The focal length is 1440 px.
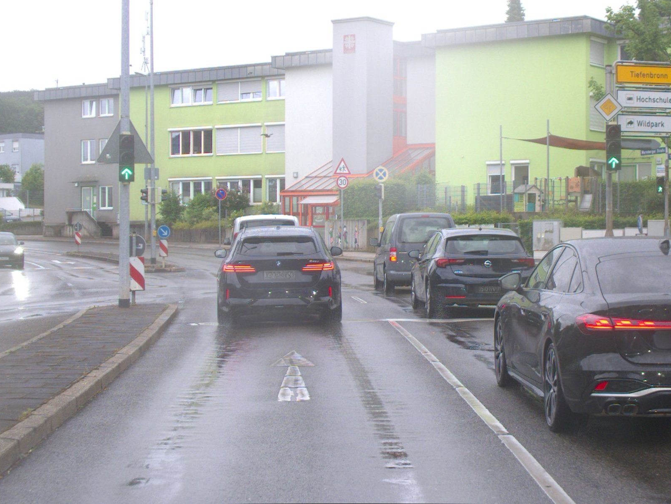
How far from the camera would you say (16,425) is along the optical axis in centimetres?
983

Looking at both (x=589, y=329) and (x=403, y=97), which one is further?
(x=403, y=97)

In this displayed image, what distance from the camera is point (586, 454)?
9.61 metres

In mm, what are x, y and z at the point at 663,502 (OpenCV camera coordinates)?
(1912, 1447, 8375)

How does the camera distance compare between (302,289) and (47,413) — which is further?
(302,289)

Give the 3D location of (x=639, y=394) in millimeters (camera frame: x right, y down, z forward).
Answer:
(2013, 933, 9511)

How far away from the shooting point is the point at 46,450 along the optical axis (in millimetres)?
9528

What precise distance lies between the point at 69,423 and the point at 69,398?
0.58 m

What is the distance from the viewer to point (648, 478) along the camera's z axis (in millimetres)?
9287

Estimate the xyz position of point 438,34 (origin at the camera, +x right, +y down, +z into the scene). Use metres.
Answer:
(5.36, -11.23, 74.86)

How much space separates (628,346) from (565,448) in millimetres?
849

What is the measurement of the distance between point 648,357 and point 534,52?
211ft

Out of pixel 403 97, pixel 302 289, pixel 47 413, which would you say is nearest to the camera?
pixel 47 413

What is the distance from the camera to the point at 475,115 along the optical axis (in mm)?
74442

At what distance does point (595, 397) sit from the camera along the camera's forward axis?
9778mm

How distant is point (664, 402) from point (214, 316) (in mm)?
14591

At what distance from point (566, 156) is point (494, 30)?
7597 mm

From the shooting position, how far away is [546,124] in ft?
236

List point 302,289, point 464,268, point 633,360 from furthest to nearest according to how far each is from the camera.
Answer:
point 464,268
point 302,289
point 633,360

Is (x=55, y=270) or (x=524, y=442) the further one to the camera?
(x=55, y=270)

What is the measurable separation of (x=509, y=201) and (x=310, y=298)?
45158 millimetres

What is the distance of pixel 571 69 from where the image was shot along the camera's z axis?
234 feet

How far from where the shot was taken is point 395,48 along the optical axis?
254 ft
